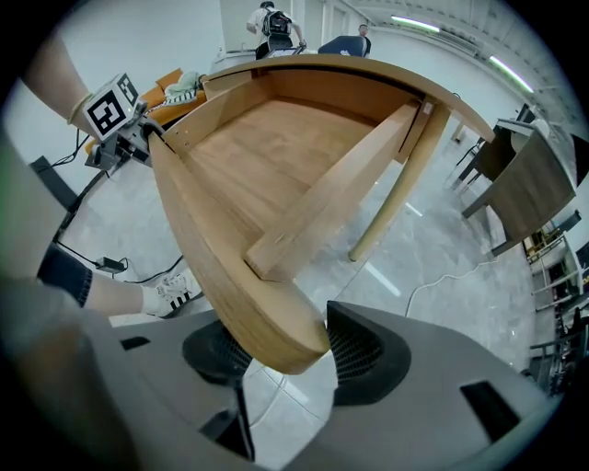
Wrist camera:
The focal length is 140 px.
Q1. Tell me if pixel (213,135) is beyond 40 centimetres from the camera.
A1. no

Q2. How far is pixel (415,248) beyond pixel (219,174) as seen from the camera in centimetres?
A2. 26.2 centimetres

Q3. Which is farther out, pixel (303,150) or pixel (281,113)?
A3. pixel (281,113)

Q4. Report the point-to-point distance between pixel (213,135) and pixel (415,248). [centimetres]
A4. 74.4 centimetres

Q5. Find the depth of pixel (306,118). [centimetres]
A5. 20.5 centimetres

